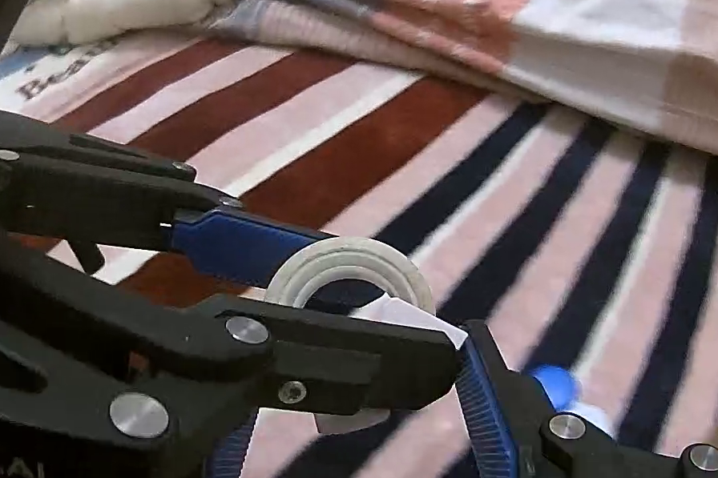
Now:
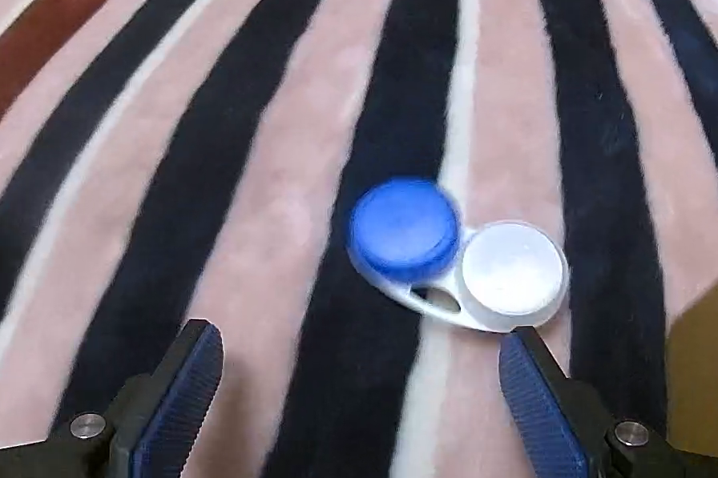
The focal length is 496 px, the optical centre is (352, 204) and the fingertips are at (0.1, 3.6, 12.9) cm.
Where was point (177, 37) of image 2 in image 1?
[461, 219]
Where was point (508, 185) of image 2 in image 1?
[606, 387]
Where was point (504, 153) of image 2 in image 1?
[612, 371]
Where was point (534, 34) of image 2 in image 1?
[659, 304]
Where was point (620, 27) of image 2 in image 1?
[713, 313]
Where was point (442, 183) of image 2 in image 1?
[573, 373]
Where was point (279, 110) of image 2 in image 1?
[508, 302]
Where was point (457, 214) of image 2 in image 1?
[577, 391]
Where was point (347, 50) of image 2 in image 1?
[555, 277]
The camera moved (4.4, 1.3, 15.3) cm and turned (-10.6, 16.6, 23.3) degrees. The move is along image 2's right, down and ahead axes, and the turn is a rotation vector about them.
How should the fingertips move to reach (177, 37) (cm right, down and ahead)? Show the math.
Same point in image 1: (461, 219)
Lens distortion: too large to triangulate
Estimated depth ≈ 21.4 cm
Right of the camera ≈ -8.3 cm
Down from the camera ≈ -7.9 cm
Offset = (right, down, depth) − fingertips = (-8.3, -7.9, 21.4) − (0.1, 3.6, 12.9) = (-8.4, -11.5, 8.5) cm
If I closed now, would that point be between the fingertips? no
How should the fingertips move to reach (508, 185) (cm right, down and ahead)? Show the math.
Same point in image 1: (606, 387)
Lens distortion: too large to triangulate
Estimated depth ≈ 15.2 cm
Right of the camera ≈ 5.0 cm
Down from the camera ≈ -0.6 cm
Offset = (right, down, depth) − fingertips = (5.0, -0.6, 15.2) − (0.1, 3.6, 12.9) = (4.9, -4.2, 2.3) cm
If I closed now, would that point be between the fingertips? no
